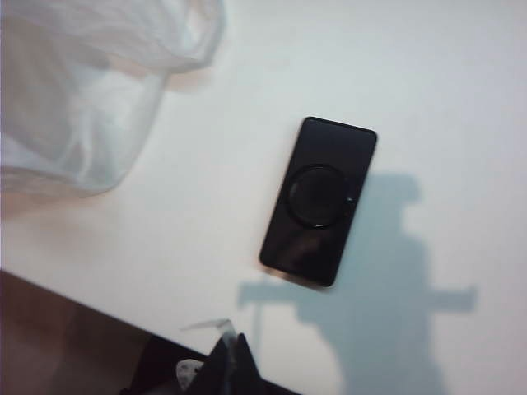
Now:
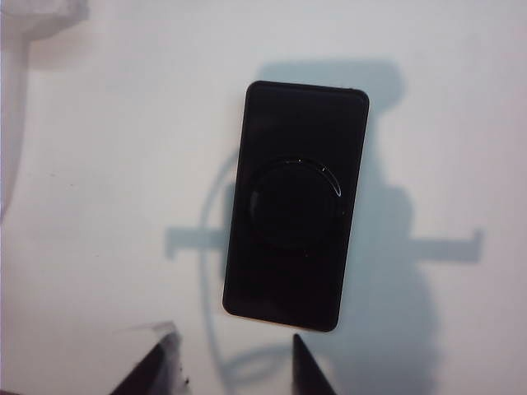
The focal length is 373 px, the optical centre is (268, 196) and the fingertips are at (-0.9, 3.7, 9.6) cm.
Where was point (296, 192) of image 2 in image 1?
[322, 186]
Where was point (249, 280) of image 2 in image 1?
[279, 240]
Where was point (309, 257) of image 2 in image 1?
[322, 231]
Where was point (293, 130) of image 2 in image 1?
[327, 148]
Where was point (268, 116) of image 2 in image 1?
[312, 138]
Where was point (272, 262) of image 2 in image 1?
[298, 231]
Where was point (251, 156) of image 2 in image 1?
[297, 161]
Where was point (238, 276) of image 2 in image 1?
[272, 238]
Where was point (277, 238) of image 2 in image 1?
[305, 214]
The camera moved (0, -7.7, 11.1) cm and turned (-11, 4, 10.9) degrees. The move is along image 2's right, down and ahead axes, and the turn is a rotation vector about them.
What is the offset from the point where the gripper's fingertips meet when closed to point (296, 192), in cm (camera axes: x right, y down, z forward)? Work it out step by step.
Same point in image 1: (322, 186)
Lens distortion: small
Corrected for the turn = (322, 186) rotated by (11, -4, -10.9) degrees = (287, 106)
Disparity in y = 106 - 192 = -86 px
Pixels from centre = 106 - 196 = -90 px
Depth = (focal length * move down - pixels from centre * move ahead) / disparity = (373 * (-7.7) - (-90) * 11.1) / (-86) = (-2872.1 - (-999)) / (-86) = -1873.1 / (-86) = 21.8 cm
Right of the camera = (x - centre x) * depth / focal length = (296 - 268) * 21.8 / 373 = 1.6 cm
Down from the camera = (y - centre y) * depth / focal length = (192 - 196) * 21.8 / 373 = -0.2 cm
Offset = (right, down, depth) - fingertips = (1.6, -0.2, 21.8) - (-0.9, 3.7, 9.6) = (2.5, -3.9, 12.2) cm
Between the fingers? no
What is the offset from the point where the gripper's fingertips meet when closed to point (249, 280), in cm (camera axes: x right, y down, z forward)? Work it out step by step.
Same point in image 1: (279, 240)
Lens distortion: small
Corrected for the turn = (279, 240) rotated by (11, -4, -10.9) degrees = (254, 168)
Disparity in y = 168 - 280 = -112 px
Pixels from centre = 168 - 196 = -28 px
Depth = (focal length * move down - pixels from centre * move ahead) / disparity = (373 * (-7.7) - (-28) * 11.1) / (-112) = (-2872.1 - (-310.8)) / (-112) = -2561.3 / (-112) = 22.9 cm
Right of the camera = (x - centre x) * depth / focal length = (249 - 268) * 22.9 / 373 = -1.2 cm
Down from the camera = (y - centre y) * depth / focal length = (280 - 196) * 22.9 / 373 = 5.2 cm
Offset = (right, down, depth) - fingertips = (-1.2, 5.2, 22.9) - (-0.9, 3.7, 9.6) = (-0.3, 1.5, 13.3) cm
Between the fingers? no
